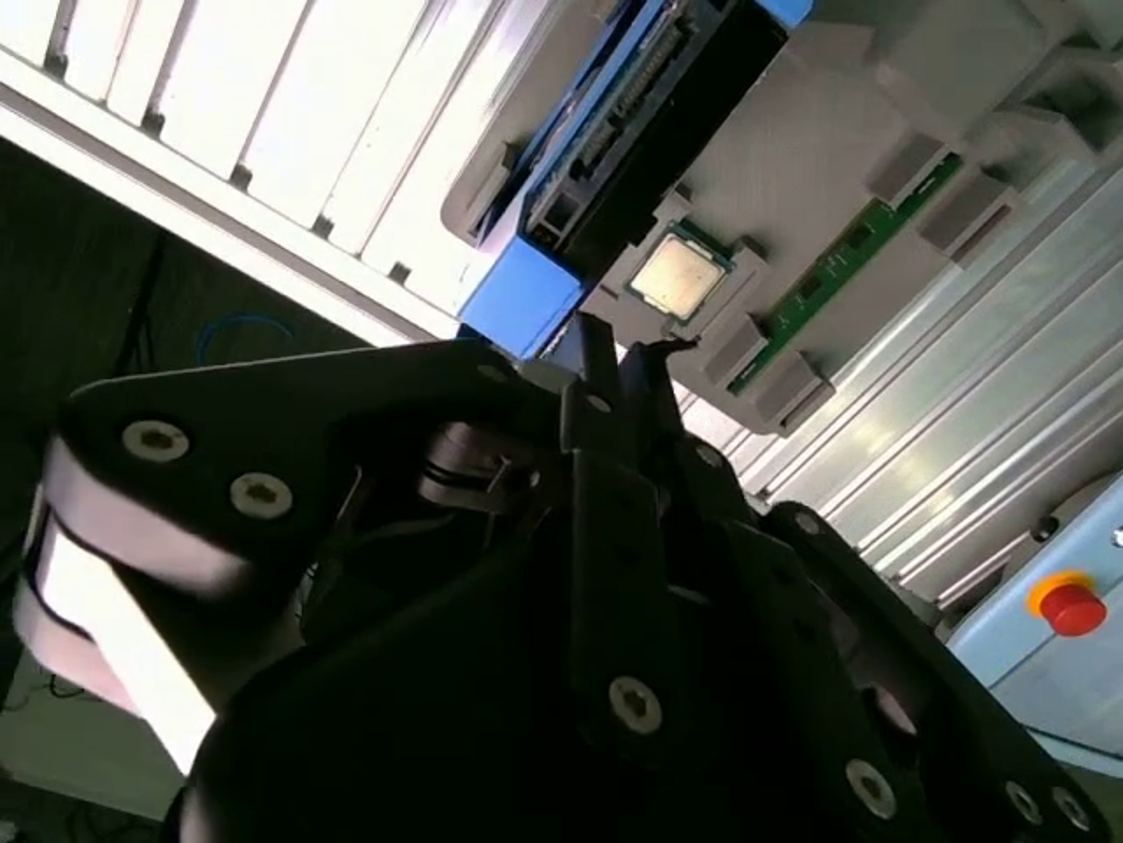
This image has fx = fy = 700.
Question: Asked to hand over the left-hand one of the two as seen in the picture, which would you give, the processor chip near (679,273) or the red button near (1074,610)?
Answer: The processor chip

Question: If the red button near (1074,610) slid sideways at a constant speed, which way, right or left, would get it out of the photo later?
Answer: Left

